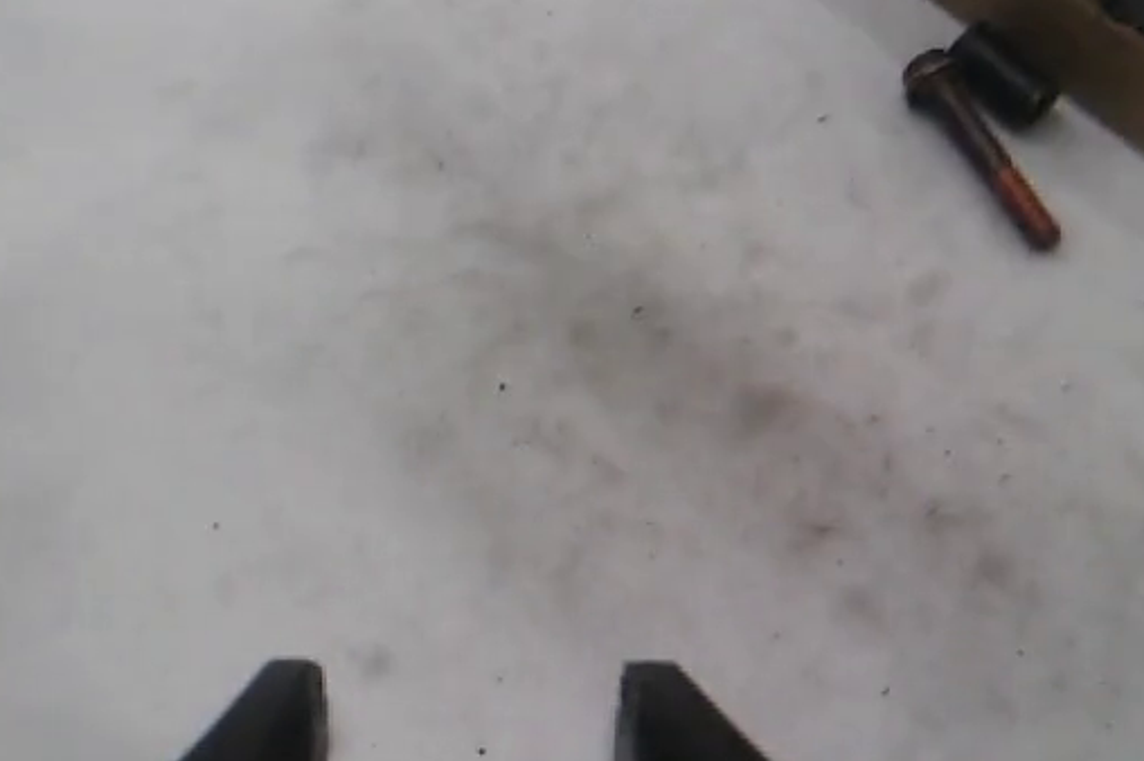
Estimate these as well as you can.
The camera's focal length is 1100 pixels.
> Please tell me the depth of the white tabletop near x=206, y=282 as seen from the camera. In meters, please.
0.37 meters.
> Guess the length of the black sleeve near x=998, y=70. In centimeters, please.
4 centimeters.
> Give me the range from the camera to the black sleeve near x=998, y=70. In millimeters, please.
361 millimeters.
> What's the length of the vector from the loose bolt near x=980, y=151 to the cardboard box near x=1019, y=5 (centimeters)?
6 centimeters.
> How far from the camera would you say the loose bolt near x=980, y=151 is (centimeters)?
36 centimeters.
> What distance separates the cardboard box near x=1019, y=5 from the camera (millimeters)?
367 millimeters.
